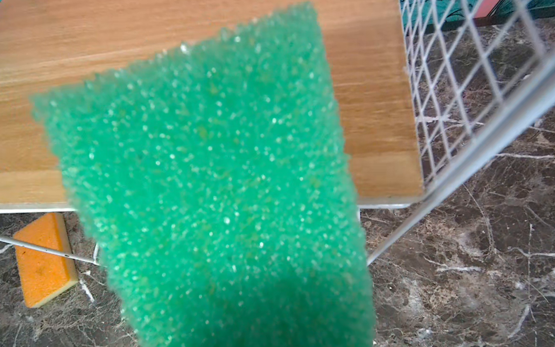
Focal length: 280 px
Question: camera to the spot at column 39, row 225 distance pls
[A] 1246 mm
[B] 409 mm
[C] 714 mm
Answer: B

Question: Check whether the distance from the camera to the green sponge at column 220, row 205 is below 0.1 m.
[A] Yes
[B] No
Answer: A

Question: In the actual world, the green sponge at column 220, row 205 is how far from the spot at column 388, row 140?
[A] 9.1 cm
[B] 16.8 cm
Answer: A

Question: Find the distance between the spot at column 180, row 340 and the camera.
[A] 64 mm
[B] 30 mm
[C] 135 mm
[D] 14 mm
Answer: A

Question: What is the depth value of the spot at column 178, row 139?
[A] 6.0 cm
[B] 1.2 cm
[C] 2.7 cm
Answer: A

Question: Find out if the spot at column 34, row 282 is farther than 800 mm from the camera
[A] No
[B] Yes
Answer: A

